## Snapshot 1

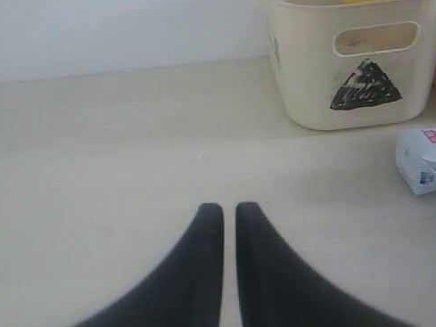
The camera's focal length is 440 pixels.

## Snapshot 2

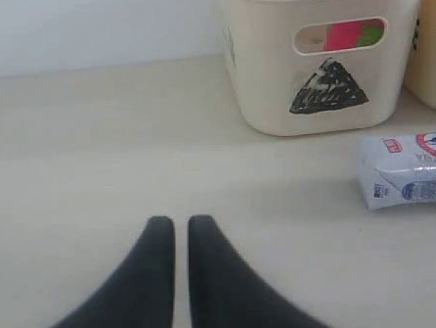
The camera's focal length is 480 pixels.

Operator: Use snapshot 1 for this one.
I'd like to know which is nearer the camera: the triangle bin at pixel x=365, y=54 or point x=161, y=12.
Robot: triangle bin at pixel x=365, y=54
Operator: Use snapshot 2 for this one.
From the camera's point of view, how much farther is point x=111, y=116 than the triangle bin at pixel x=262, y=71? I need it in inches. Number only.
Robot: 4.5
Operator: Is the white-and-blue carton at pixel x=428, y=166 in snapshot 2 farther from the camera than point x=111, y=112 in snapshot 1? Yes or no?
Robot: no
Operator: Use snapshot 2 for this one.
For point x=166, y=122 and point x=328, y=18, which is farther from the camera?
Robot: point x=166, y=122
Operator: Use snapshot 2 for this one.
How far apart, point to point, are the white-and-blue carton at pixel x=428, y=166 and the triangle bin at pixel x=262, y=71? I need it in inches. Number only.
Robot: 6.4
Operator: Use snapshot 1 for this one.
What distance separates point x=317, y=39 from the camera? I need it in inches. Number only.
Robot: 16.0
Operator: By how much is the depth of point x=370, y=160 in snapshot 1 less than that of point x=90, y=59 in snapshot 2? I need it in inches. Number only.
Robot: 9.6
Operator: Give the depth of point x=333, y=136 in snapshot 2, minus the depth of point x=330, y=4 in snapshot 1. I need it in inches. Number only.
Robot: -5.1
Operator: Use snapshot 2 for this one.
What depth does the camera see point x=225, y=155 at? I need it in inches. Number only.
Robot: 18.8
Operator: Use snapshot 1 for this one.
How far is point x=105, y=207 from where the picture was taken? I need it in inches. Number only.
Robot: 16.8
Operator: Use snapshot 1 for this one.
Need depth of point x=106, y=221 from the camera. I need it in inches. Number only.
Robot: 16.2
